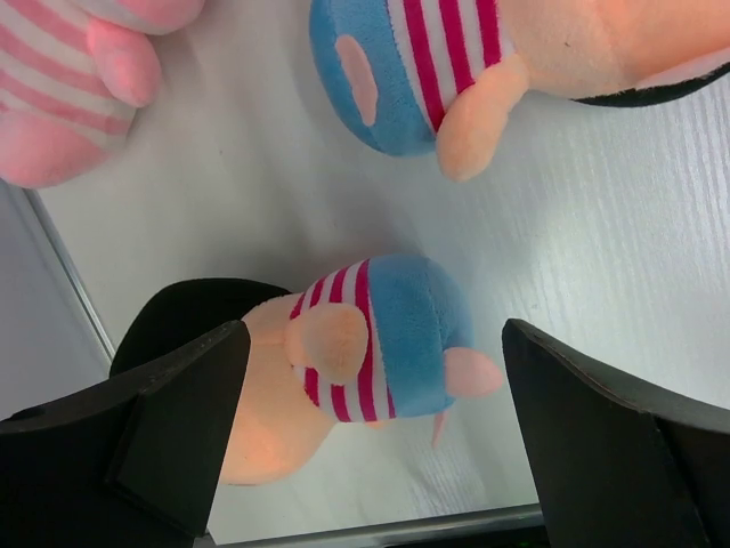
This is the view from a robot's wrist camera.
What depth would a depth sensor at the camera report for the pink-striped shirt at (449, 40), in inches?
about 5.8 inches

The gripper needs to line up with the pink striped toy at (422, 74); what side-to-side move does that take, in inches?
right: 0.6 inches

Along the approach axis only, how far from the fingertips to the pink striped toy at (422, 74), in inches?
about 2.8 inches

